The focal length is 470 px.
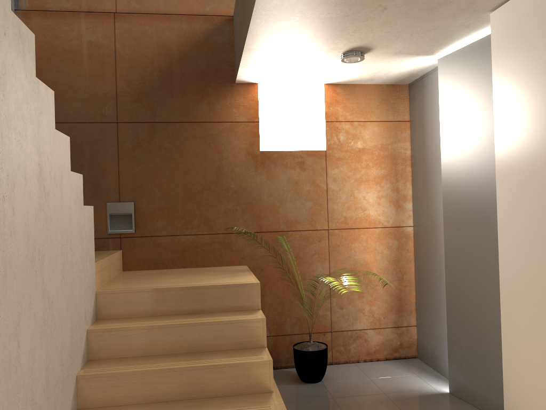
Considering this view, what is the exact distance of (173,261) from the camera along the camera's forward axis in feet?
13.3

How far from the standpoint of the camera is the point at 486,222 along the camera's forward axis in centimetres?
313

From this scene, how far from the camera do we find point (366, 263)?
14.1 ft

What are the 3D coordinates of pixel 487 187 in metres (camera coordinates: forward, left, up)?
(3.12, -1.41, 0.12)

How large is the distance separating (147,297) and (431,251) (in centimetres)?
238

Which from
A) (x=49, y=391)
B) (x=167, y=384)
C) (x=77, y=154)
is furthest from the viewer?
(x=77, y=154)

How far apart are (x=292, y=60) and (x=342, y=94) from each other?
2.88ft

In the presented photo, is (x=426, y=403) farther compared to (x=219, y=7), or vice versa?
(x=219, y=7)

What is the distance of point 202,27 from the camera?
4.11m

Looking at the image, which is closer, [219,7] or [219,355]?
[219,355]

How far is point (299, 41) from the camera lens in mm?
3173

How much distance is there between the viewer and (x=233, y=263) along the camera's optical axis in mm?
4122

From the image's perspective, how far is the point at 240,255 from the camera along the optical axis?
163 inches

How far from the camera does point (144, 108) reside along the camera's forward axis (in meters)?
4.03

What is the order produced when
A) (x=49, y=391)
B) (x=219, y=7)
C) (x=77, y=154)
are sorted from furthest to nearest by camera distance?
(x=219, y=7) > (x=77, y=154) > (x=49, y=391)

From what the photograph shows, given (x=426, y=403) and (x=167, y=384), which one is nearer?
(x=167, y=384)

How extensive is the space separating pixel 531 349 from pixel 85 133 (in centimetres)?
355

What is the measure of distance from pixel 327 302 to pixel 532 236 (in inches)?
82.7

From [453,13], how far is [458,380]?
250 centimetres

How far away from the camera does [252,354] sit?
276 centimetres

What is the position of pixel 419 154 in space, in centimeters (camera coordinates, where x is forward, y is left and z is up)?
(419, -130, 45)

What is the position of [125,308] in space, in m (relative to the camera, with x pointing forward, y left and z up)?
(3.02, 0.95, -0.66)

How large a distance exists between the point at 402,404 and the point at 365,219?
1594 mm
